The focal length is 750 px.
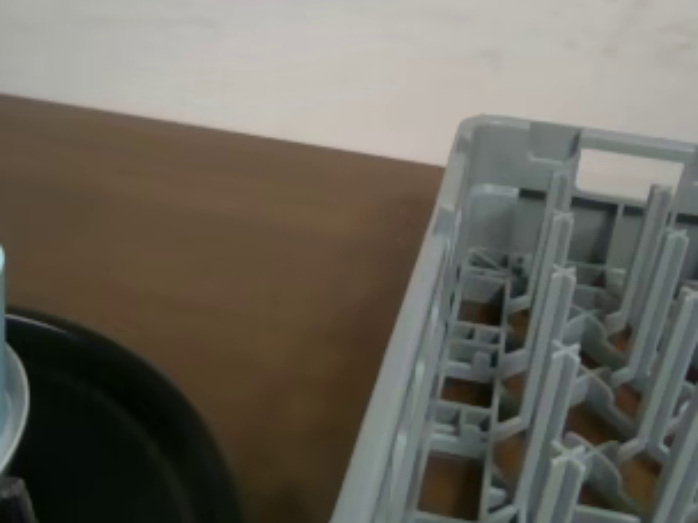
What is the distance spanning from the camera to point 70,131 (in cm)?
65.0

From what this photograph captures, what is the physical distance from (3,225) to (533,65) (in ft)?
1.312

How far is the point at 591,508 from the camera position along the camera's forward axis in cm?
30.3

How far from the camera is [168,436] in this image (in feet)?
1.076

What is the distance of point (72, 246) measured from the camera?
487 millimetres

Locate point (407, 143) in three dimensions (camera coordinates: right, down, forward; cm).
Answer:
(5.1, -10.1, 63.1)

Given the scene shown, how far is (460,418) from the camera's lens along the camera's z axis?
0.342 meters

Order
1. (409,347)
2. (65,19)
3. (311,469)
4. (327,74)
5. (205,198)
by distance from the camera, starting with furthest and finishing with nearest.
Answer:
1. (65,19)
2. (327,74)
3. (205,198)
4. (311,469)
5. (409,347)

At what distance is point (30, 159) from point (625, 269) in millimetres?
454

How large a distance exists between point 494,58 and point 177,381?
0.356 metres

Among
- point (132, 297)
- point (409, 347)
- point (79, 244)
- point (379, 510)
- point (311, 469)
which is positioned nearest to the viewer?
point (379, 510)

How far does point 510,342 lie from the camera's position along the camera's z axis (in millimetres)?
399

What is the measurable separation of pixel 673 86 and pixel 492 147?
8.04 inches

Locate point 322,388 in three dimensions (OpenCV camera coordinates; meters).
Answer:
(-0.013, 0.064, 0.380)

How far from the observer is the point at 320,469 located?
332mm

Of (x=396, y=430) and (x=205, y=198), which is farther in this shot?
(x=205, y=198)

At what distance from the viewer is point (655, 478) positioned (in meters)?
0.321

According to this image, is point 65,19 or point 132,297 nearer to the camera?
point 132,297

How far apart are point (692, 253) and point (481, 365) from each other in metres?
0.171

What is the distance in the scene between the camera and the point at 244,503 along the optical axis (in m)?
0.314

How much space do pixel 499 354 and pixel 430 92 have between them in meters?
0.288

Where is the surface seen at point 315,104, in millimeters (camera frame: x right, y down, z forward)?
(-27, -135, 638)

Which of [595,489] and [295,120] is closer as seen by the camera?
[595,489]
